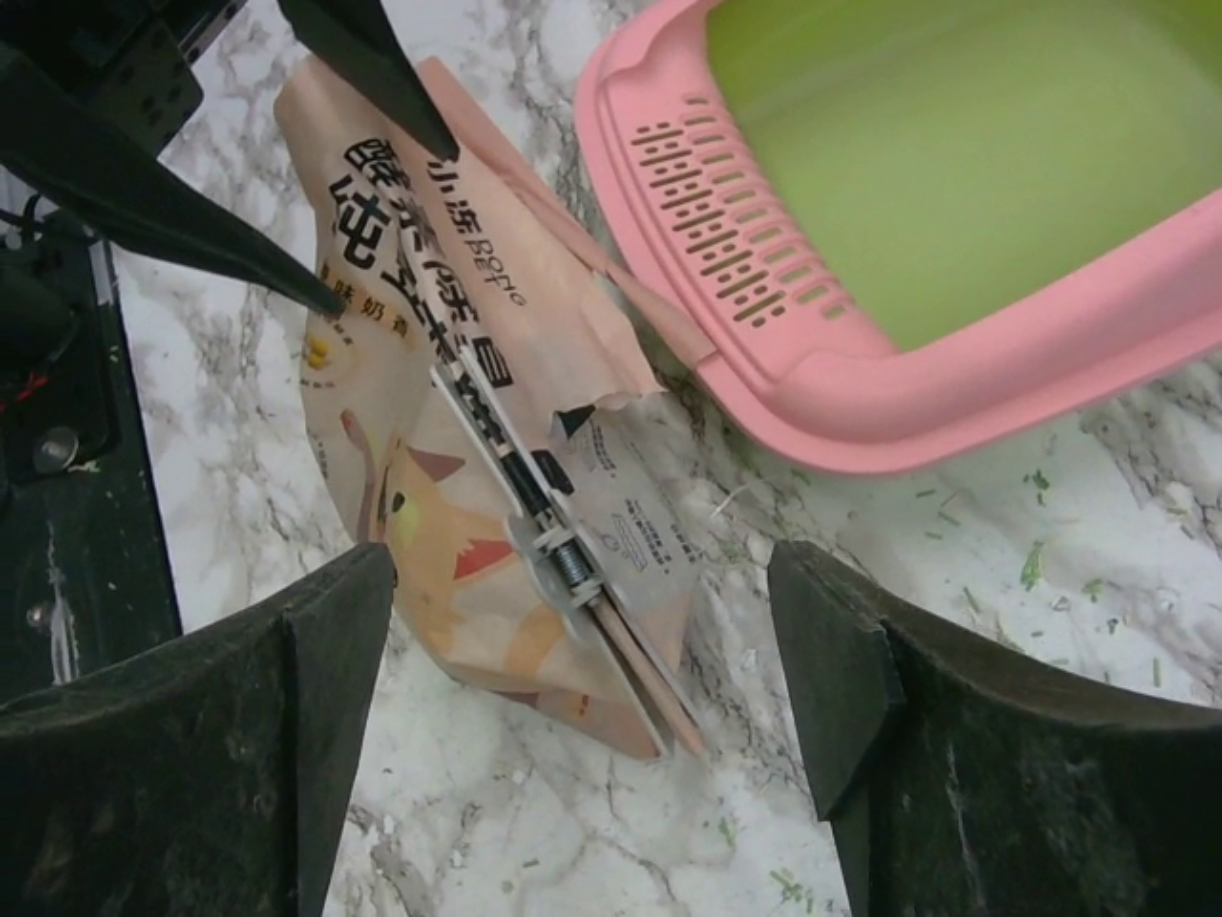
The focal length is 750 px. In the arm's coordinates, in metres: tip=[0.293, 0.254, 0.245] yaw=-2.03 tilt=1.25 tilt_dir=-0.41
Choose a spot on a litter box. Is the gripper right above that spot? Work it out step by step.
Litter box: pixel (930, 218)
Spot straight below the gripper: (633, 624)
Offset right in the picture ≈ 0.154 m
Offset up in the picture ≈ 0.236 m
Picture right, in the arm's axes = (cos(yaw), sin(yaw)) = (cos(-2.03), sin(-2.03)) = (-0.443, -0.896)
Picture up, in the arm's axes = (-sin(yaw), cos(yaw)) = (0.896, -0.443)
Move = offset right × picture right + offset up × picture up = 0.154 × (-0.443, -0.896) + 0.236 × (0.896, -0.443) = (0.143, -0.243) m
Goal = tip + move = (0.293, 0.254) + (0.143, -0.243) = (0.436, 0.011) m
Distance to move = √(0.143² + (-0.243)²) = 0.282 m
Lined up (within 0.02 m)? 0.282 ≥ 0.02, so no
